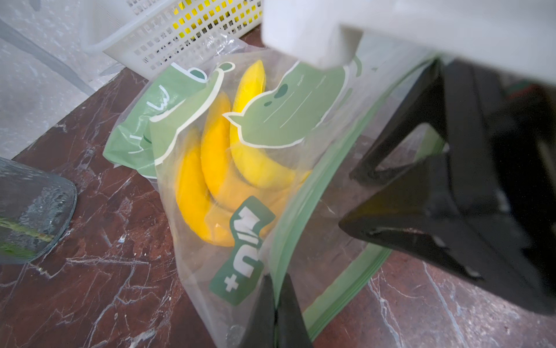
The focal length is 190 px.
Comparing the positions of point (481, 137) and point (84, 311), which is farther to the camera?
point (84, 311)

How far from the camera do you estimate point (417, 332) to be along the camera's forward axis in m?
0.140

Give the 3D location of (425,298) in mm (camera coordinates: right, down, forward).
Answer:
(112, 89, 146)

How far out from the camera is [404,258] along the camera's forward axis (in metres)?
0.159

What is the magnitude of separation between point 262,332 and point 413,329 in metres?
0.143

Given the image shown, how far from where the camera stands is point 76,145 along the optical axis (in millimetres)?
362

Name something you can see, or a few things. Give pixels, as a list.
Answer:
- zip-top bag (204, 271)

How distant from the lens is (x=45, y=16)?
352 mm

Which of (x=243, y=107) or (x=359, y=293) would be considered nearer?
(x=359, y=293)

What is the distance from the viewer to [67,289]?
0.792 feet

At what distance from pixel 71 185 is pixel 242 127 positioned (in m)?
0.317

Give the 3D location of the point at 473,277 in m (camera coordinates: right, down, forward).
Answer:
(0.080, 0.040, 0.080)

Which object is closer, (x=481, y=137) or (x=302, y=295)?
(x=481, y=137)

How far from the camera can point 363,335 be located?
0.485 ft

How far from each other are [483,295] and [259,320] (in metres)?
0.172

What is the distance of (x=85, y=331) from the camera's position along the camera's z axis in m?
0.213

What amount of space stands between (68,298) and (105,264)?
0.056 meters

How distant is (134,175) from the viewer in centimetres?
28.6
